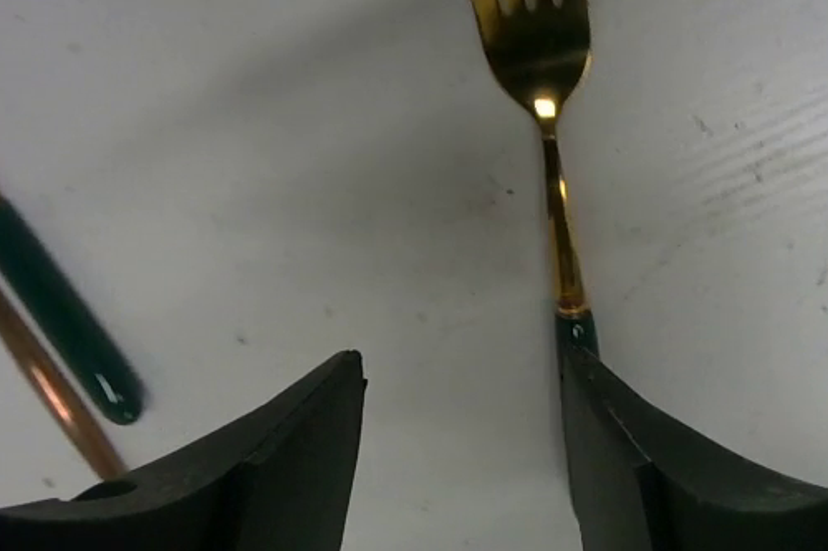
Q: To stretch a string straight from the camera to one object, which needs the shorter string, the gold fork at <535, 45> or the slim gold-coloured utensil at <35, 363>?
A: the gold fork
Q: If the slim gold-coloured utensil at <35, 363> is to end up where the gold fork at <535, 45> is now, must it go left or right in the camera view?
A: right
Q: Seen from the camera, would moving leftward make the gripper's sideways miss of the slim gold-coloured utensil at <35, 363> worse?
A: no
